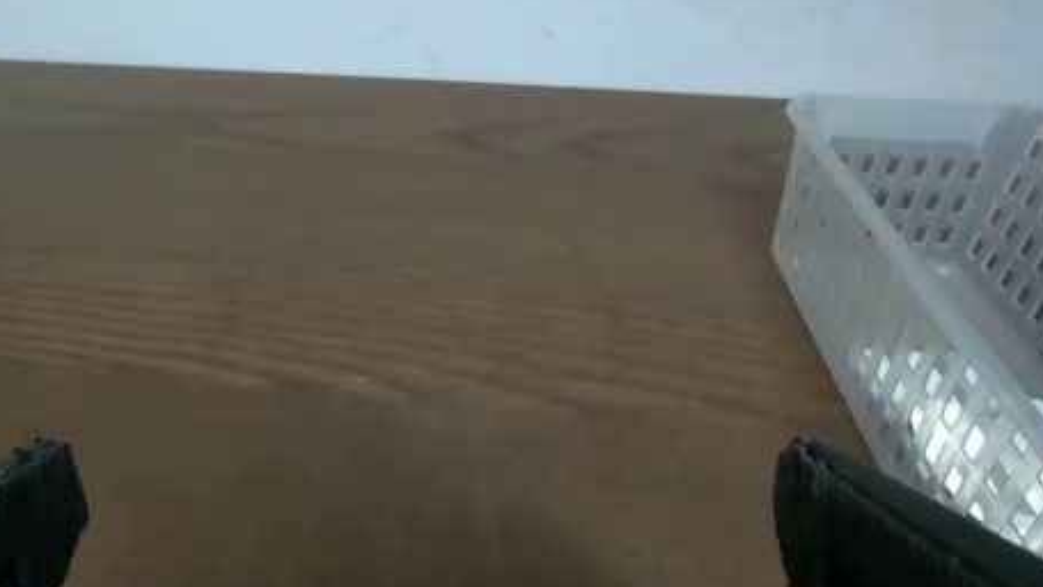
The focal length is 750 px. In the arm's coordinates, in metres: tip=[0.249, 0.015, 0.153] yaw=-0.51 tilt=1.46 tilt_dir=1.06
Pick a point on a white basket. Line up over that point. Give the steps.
White basket: at (963, 333)
Where the gripper would land: below the image
Offset right in the image ≈ 0.177 m
Offset up in the image ≈ 0.122 m
Image right, in the arm's axes = (cos(yaw), sin(yaw)) = (cos(-0.51), sin(-0.51)) = (0.873, -0.488)
Image up, in the arm's axes = (-sin(yaw), cos(yaw)) = (0.488, 0.873)
Move = offset right × image right + offset up × image up = 0.177 × (0.873, -0.488) + 0.122 × (0.488, 0.873) = (0.214, 0.020) m
Target = tip + move = (0.249, 0.015) + (0.214, 0.020) = (0.463, 0.035) m
Distance to move = √(0.214² + 0.020²) = 0.215 m
Lined up before the move (within 0.02 m)? 0.215 ≥ 0.02, so no
